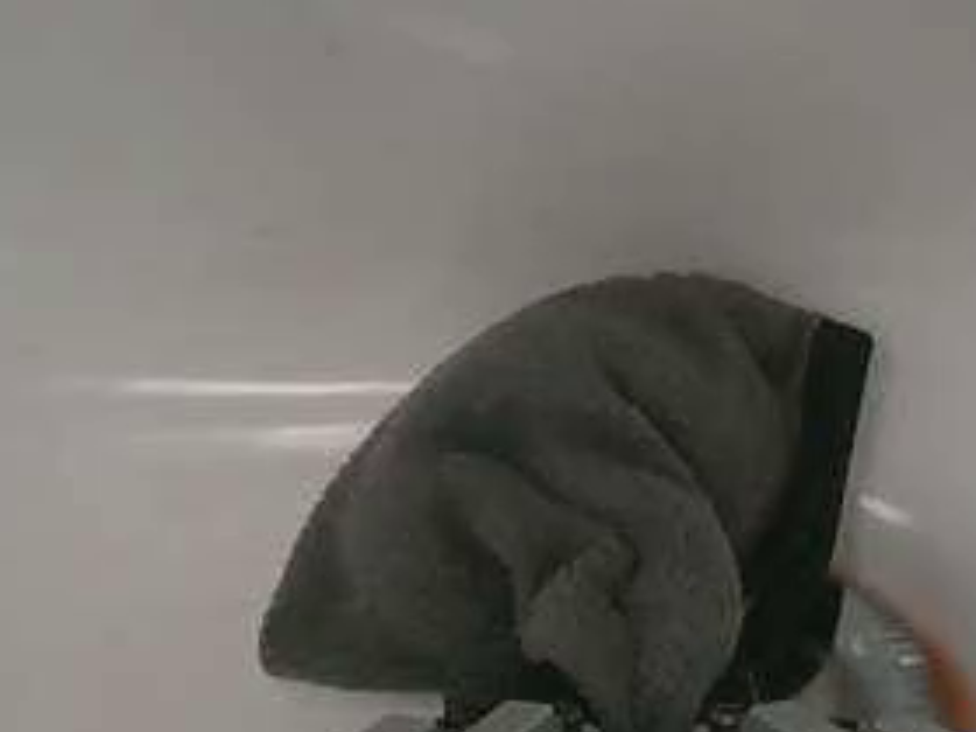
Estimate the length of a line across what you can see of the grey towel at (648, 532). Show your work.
Real span ≈ 7.8 cm
Opposite edges: (376, 429), (837, 603)
Span in pixels = √((837 − 376)² + (603 − 429)²) = 493 px
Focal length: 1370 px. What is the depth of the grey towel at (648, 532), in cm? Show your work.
Distance from the camera = focal length × real span ÷ span in pixels = 1370 × 7.8 ÷ 493 = 21.7 cm
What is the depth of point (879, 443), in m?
0.227
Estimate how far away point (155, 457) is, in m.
0.252
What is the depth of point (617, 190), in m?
0.218
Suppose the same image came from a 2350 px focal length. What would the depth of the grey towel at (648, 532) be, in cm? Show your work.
Distance from the camera = focal length × real span ÷ span in pixels = 2350 × 7.8 ÷ 493 = 37.2 cm
